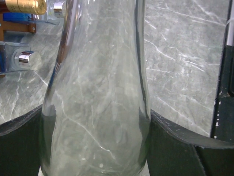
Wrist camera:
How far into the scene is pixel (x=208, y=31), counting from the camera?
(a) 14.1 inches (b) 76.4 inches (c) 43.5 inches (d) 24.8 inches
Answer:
(a) 14.1 inches
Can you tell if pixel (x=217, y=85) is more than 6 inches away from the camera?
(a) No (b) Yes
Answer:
(b) Yes
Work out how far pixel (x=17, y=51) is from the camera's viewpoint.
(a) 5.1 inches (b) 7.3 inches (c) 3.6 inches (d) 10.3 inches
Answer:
(d) 10.3 inches
